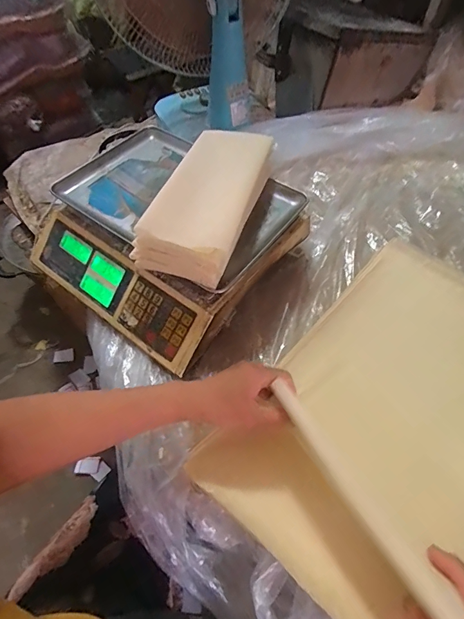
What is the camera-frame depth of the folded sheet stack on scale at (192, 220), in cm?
51.1
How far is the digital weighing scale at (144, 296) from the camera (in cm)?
58.7
